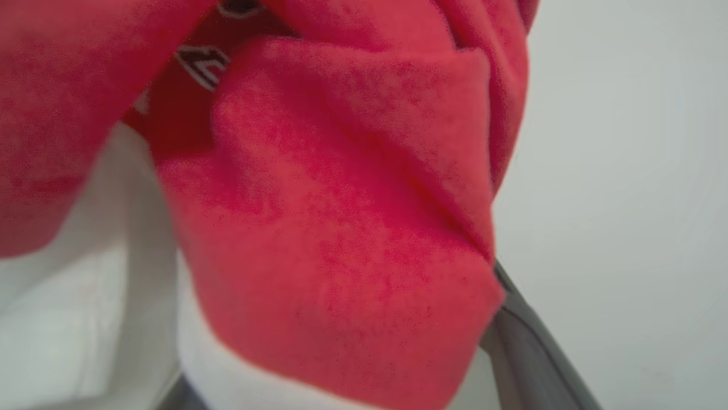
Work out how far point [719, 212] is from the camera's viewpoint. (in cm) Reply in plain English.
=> About 43.9 cm from the camera.
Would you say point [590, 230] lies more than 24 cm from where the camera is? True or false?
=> true
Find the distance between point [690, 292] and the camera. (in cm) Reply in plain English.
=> 47.9 cm, roughly.
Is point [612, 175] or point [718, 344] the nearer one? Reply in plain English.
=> Point [612, 175] is closer to the camera.
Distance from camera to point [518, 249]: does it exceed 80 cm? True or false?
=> false
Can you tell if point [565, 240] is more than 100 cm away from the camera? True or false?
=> false
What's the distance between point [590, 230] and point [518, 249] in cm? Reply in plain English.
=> Just about 16.0 cm.
